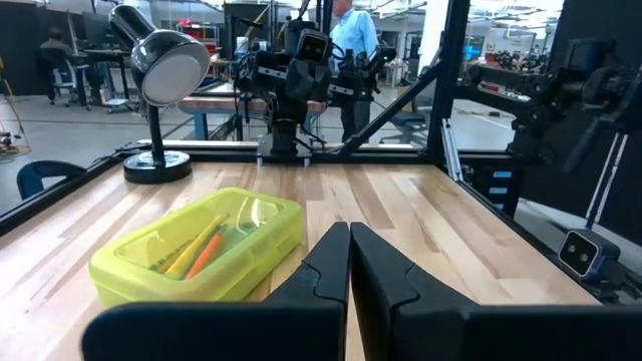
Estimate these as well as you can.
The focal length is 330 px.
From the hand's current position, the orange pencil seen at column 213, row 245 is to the left.
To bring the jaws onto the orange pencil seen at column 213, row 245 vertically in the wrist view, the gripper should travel 15.8 centimeters down.
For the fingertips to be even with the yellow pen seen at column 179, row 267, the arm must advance 22.3 centimeters.
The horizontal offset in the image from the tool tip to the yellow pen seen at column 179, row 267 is 17.9 centimeters to the left.
